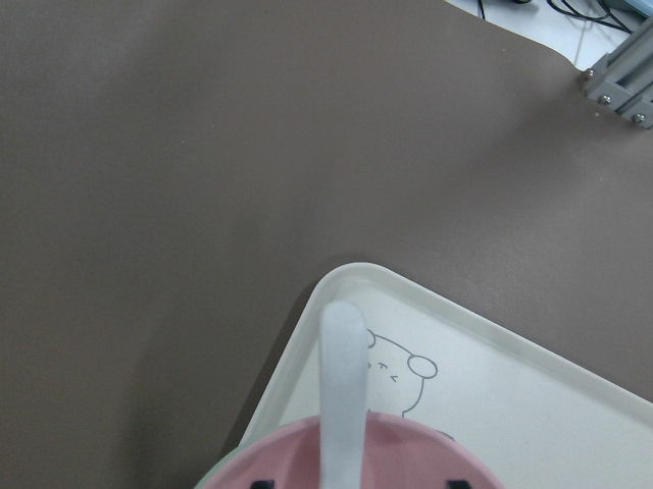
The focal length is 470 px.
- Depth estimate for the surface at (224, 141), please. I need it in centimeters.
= 31.0
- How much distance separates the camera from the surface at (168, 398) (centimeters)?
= 24.9
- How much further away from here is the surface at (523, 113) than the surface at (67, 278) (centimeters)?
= 11.7
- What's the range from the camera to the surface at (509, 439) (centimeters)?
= 28.0
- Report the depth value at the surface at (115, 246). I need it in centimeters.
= 27.1
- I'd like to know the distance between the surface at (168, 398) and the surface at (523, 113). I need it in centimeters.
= 32.9
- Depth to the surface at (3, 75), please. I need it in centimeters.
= 29.3
